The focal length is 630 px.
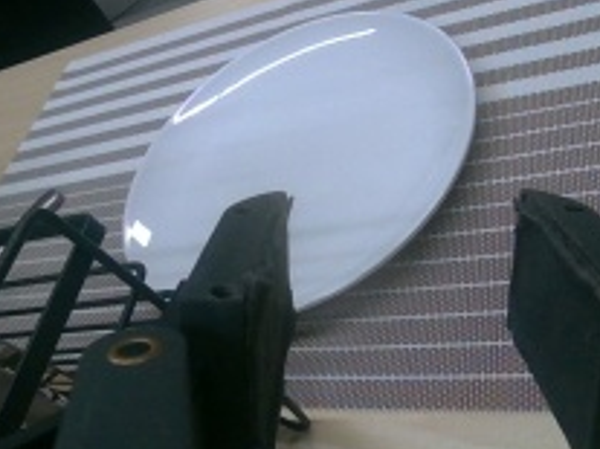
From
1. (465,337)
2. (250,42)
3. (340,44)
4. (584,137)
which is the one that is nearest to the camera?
(465,337)

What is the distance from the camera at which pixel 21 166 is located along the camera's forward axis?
0.491 metres

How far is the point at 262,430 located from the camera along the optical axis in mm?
80

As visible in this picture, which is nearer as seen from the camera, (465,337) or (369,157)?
(465,337)

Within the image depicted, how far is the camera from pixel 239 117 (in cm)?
38.1

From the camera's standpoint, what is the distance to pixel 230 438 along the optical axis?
3.05 inches

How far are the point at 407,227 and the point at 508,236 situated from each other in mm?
42

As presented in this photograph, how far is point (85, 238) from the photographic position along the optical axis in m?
0.160

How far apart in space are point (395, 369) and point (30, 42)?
1529 mm

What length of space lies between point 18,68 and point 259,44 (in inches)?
13.00

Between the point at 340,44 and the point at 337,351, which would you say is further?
the point at 340,44

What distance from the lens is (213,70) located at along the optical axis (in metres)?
0.443

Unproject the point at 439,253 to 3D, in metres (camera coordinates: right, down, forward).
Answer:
(0.060, 0.012, 0.266)

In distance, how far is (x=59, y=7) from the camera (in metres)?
1.569

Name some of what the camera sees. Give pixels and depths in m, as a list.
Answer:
- white plate (311,152): 0.335 m

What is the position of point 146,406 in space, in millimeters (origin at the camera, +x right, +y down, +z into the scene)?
(-15, 18, 62)

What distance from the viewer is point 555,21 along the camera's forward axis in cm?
31.1

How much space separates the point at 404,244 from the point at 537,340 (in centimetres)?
16.8
